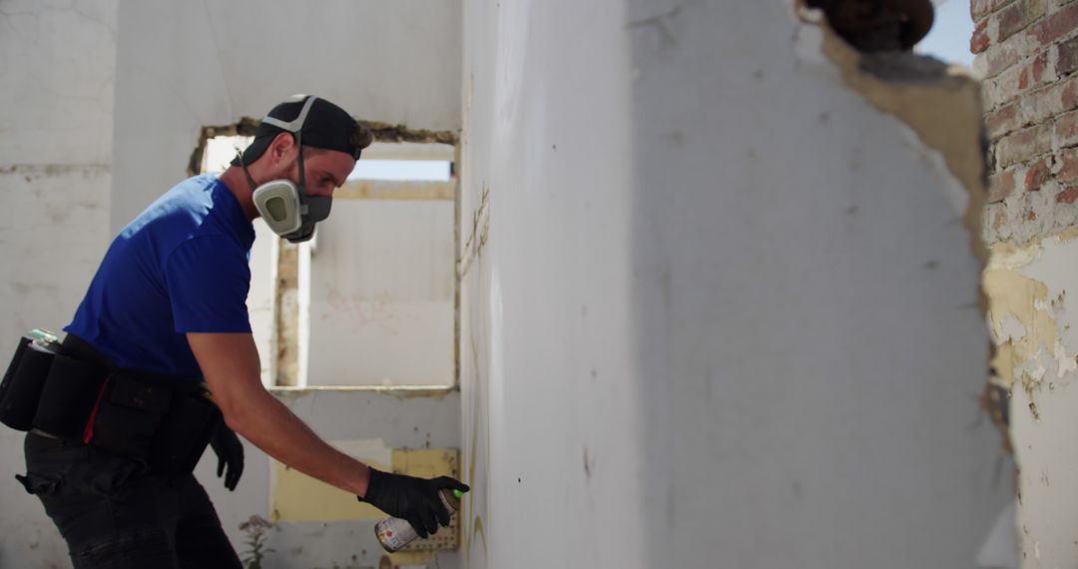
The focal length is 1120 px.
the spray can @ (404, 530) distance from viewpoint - 2.1 metres
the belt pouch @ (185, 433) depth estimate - 2.1 metres
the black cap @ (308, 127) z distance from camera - 2.1 metres
